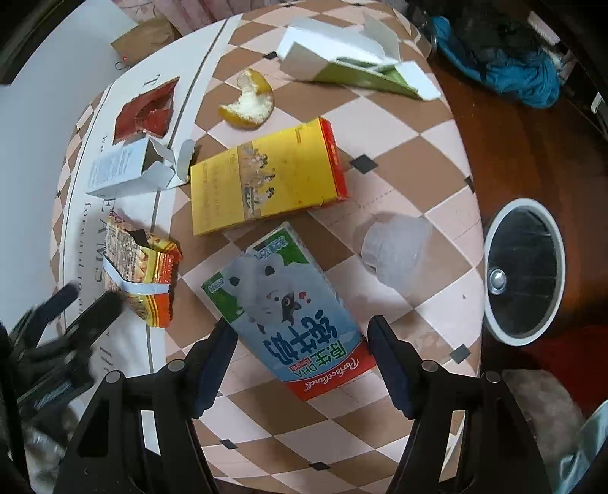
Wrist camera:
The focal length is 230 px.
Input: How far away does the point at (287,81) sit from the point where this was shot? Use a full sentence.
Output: The point at (287,81) appears at a camera distance of 152 mm.
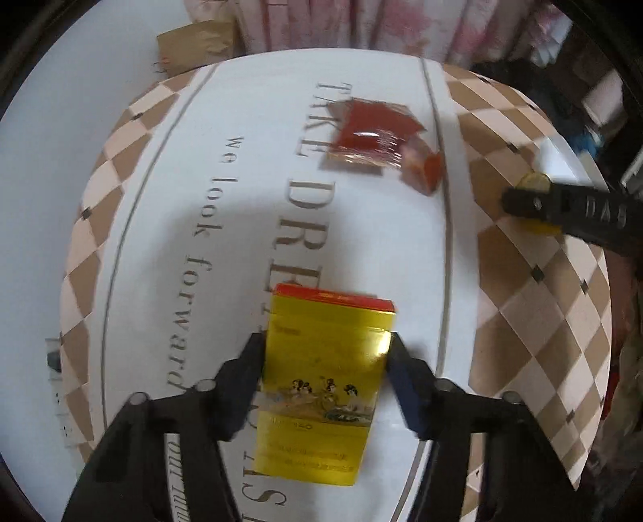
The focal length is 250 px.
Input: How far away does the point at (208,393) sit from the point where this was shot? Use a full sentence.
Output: The point at (208,393) appears at a camera distance of 66 mm.
